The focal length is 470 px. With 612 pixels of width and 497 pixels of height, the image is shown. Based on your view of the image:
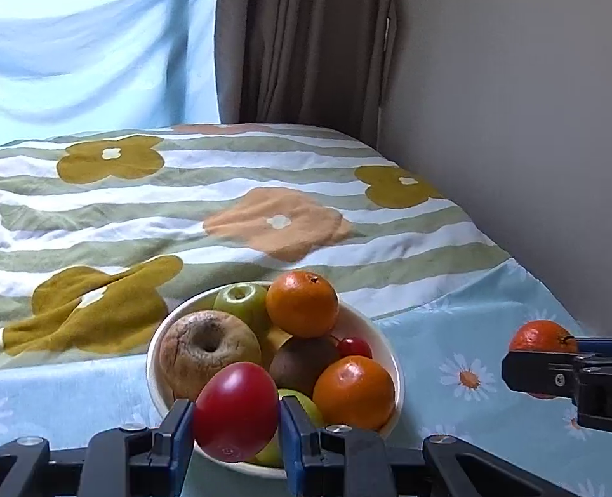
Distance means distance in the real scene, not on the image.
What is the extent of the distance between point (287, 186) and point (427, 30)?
71.4 cm

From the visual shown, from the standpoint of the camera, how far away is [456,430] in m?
0.368

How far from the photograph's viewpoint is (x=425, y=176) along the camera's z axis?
1.443m

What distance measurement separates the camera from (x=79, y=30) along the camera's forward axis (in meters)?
1.282

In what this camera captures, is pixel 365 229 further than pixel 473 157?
No

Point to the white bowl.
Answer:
(394, 377)

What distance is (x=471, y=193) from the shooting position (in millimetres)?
1272

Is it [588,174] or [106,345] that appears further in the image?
[588,174]

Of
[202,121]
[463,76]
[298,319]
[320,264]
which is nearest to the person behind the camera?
[298,319]

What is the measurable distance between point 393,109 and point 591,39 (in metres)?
0.786

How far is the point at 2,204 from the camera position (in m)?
0.854

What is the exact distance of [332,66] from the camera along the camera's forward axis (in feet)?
5.030

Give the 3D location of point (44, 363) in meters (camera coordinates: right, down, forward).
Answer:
(-0.344, 0.148, 0.544)

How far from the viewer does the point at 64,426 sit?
1.000ft

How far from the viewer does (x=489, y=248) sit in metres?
0.941

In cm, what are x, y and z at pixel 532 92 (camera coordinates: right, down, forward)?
(56.0, -38.7, 102.0)

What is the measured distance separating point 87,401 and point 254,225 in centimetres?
62.4

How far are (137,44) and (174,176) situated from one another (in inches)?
26.56
